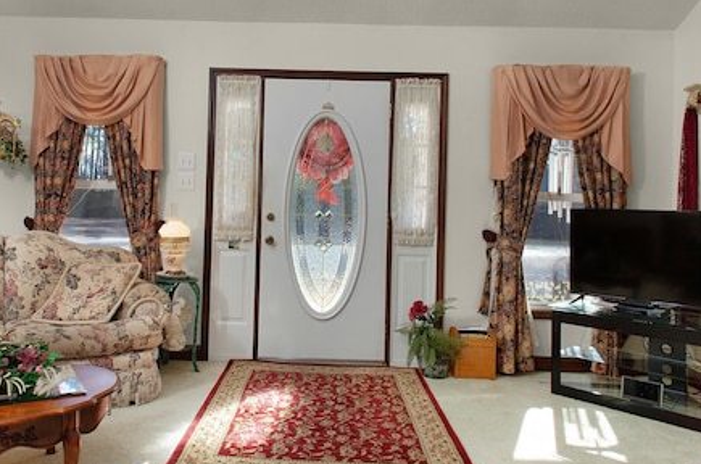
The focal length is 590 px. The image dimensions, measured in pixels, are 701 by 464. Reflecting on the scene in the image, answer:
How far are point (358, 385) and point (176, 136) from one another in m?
2.27

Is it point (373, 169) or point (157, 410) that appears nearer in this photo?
point (157, 410)

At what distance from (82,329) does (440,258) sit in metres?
2.58

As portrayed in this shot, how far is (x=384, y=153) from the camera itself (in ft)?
14.8

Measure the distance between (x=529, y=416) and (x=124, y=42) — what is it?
3825 millimetres

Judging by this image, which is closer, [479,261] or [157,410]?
[157,410]

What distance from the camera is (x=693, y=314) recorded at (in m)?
4.30

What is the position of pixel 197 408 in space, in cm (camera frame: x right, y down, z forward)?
(-89, 102, 342)

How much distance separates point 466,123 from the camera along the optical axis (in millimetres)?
4572

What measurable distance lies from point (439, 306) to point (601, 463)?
1637 mm

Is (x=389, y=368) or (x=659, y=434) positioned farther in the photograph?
(x=389, y=368)

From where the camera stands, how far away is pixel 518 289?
4512 mm

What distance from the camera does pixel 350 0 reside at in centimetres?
423

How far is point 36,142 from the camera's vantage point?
419cm

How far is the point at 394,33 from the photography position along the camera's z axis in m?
4.51

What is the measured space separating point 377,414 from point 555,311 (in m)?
1.41

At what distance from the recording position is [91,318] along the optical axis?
3.42m

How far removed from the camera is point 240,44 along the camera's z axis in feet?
14.5

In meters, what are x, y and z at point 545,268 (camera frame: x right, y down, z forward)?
(1.47, 0.27, 4.68)

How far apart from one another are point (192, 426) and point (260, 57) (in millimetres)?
2716

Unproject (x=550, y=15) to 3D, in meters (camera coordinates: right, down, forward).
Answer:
(1.47, -1.61, 4.44)
